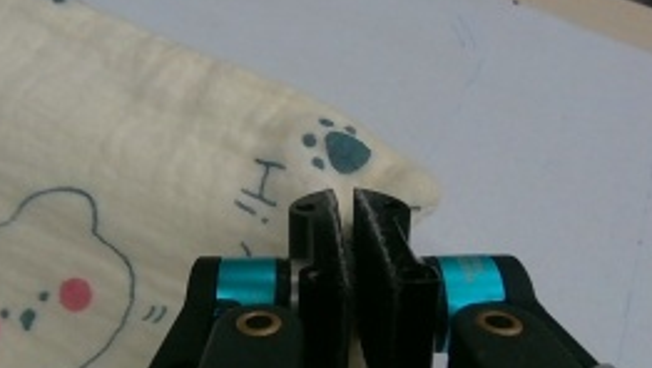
Of the cloth at (x=13, y=145) and the spot at (x=314, y=73), the one sitting further away is the spot at (x=314, y=73).
Between the cloth at (x=13, y=145) and the spot at (x=314, y=73), the distance is 107 mm.
The spot at (x=237, y=180) appears at a camera distance of 134 mm.
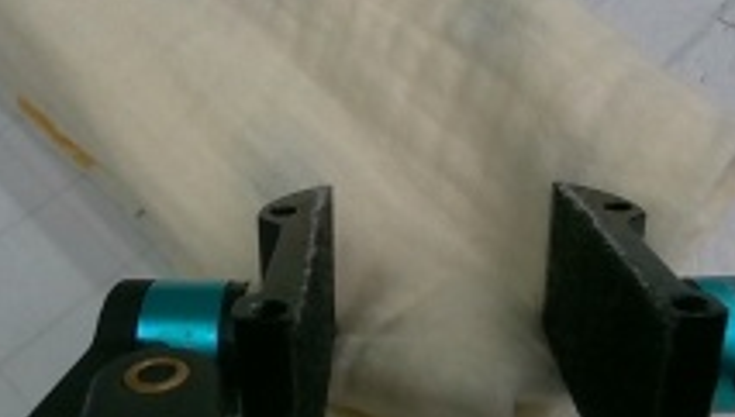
Of the spot at (x=709, y=280) and the spot at (x=46, y=373), the one sitting further away is the spot at (x=46, y=373).
Between the spot at (x=143, y=356) and the cloth at (x=326, y=1), the distance is 88 mm.
The cloth at (x=326, y=1) appears at a camera distance of 139 mm.
